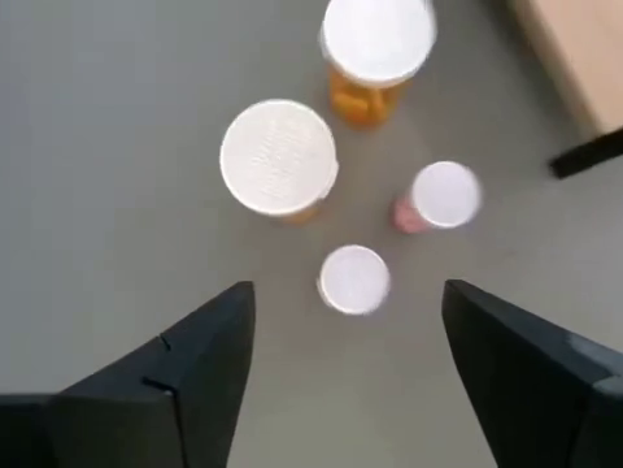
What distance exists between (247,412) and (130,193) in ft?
0.43

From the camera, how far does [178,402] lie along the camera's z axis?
0.200 feet

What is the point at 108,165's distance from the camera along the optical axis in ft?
0.77

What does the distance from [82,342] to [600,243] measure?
0.931 feet

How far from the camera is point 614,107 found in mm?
181

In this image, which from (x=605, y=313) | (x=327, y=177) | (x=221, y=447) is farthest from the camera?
(x=605, y=313)

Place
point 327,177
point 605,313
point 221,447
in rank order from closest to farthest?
1. point 221,447
2. point 327,177
3. point 605,313

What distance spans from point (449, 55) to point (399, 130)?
55 mm

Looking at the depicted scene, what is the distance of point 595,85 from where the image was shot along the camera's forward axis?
0.598 feet

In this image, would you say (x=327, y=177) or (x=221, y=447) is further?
(x=327, y=177)

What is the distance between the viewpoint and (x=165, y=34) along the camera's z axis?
9.58 inches

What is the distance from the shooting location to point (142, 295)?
22.8cm

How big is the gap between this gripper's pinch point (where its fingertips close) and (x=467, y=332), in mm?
27

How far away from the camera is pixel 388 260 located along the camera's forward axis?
0.23m

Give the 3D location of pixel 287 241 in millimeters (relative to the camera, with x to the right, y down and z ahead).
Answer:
(-13, 4, 229)

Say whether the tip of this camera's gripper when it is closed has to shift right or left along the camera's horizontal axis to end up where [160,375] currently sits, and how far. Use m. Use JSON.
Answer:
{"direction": "left", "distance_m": 0.035}

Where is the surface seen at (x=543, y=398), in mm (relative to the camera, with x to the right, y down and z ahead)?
(38, 27, 68)

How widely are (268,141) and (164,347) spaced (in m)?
0.12

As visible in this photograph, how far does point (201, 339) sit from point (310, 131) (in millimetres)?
116

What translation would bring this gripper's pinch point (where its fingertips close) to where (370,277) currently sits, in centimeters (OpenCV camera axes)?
(1.0, -0.2, 5.3)

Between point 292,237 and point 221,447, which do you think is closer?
point 221,447

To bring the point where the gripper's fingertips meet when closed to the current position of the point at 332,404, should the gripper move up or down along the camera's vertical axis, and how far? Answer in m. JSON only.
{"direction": "down", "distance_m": 0.069}

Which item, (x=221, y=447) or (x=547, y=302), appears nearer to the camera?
(x=221, y=447)

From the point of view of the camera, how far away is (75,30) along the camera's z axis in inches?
9.60

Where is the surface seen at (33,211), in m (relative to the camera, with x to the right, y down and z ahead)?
(-0.152, -0.012, 0.234)

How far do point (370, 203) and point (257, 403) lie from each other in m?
0.12

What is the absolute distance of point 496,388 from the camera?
82 millimetres
